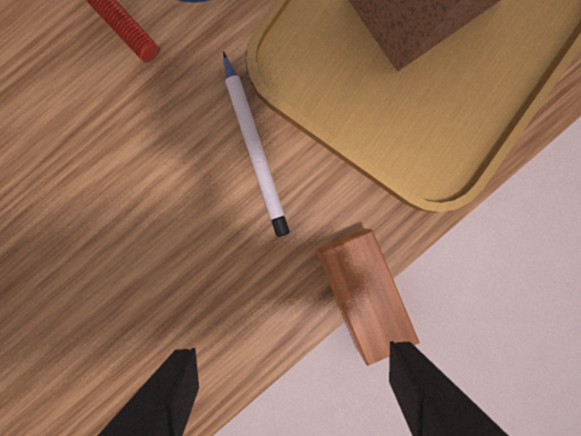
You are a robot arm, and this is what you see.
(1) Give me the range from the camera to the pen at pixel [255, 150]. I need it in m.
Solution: 0.196 m
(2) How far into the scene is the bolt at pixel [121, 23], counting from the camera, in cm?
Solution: 18.6 cm
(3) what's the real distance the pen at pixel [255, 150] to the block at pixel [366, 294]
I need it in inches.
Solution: 3.7 in
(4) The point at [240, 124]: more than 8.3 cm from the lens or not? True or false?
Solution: true
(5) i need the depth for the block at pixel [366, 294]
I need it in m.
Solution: 0.189 m
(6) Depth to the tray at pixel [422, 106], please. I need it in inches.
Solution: 8.1 in
